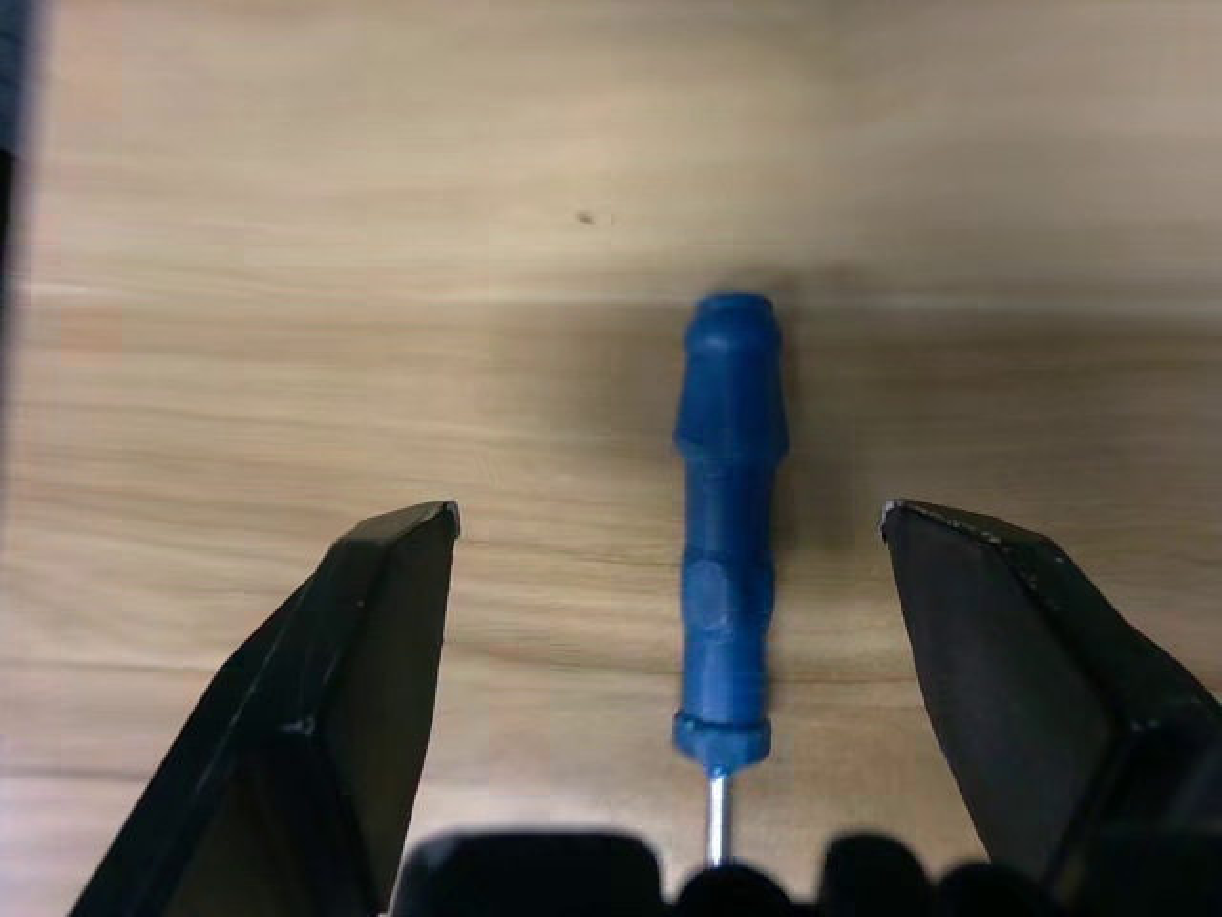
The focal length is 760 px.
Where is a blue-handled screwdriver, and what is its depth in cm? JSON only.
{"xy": [732, 438], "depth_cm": 13.7}
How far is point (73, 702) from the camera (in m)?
0.169
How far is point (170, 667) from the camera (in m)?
0.165
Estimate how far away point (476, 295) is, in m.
0.160
